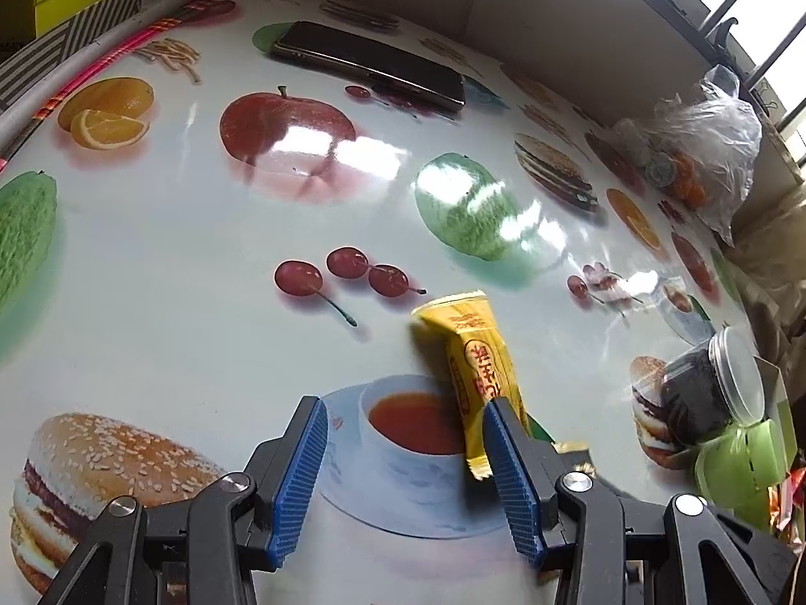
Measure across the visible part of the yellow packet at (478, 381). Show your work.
Actual size ≈ 2.6 cm
Edge pixels: (454, 391), (513, 369)
Size in the image = sqrt((513 - 454)^2 + (391 - 369)^2) = 63 px
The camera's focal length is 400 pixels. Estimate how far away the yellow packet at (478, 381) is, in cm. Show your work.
Distance = focal length * actual size / size in the image = 400 * 2.6 / 63 = 16.5 cm
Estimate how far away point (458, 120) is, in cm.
28.7
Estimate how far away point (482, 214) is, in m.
0.235
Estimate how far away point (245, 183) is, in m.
0.178
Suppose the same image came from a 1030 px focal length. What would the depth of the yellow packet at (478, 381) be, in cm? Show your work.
Distance = focal length * actual size / size in the image = 1030 * 2.6 / 63 = 42.5 cm
